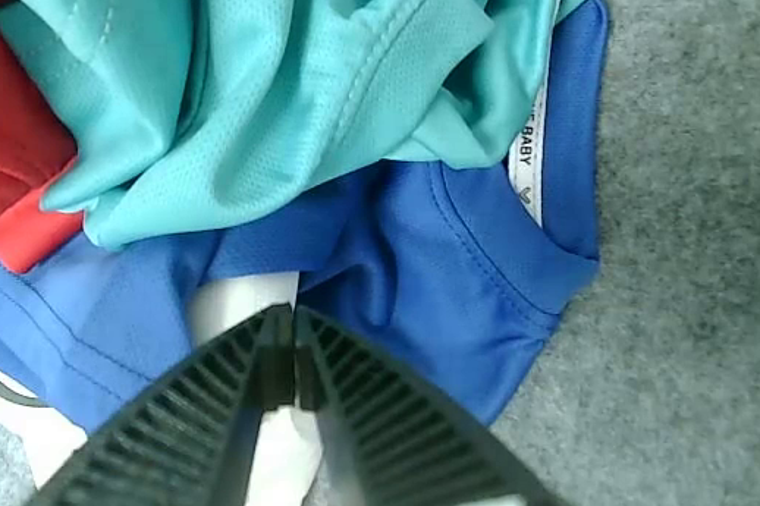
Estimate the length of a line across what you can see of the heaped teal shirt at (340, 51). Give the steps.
True size: about 14.1 cm
Opposite edges: (15, 51), (547, 51)
Apparent size = 547 - 15 = 532 px
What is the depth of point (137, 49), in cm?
12.7
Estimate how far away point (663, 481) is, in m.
0.198
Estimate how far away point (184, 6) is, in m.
0.142
